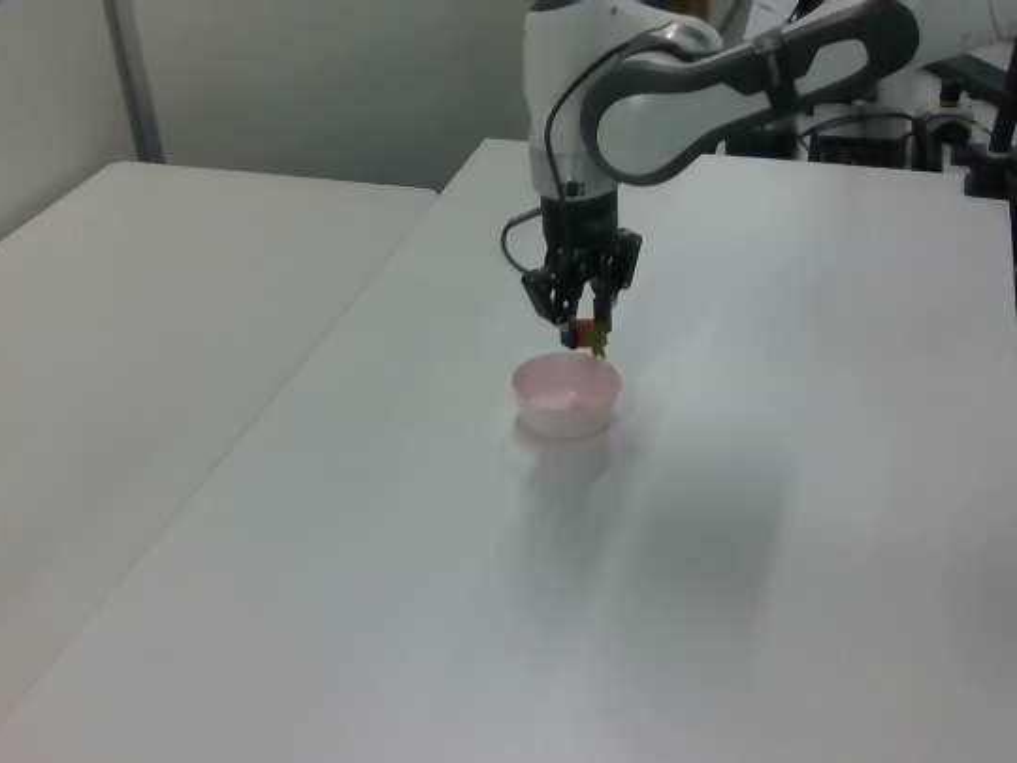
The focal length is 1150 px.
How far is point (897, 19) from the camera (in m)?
0.829
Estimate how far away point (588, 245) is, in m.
1.105
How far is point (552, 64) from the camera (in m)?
0.994
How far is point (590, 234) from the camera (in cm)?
109.8
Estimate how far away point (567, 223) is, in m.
1.093
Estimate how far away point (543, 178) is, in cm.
107.3
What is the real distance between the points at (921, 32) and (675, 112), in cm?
18.2
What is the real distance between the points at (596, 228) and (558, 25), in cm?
19.9
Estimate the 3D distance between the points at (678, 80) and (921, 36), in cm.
17.4
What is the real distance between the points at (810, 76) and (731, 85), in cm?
5.7
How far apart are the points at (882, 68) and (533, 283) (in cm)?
38.0
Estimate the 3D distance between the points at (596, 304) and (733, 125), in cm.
33.2
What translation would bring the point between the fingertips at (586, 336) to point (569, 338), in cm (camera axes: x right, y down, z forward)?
-2.1, 0.4, -2.3
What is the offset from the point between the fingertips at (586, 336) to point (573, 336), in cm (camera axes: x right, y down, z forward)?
-1.8, 0.3, -2.7
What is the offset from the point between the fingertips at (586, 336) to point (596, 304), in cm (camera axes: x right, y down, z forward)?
0.9, -3.3, -0.5
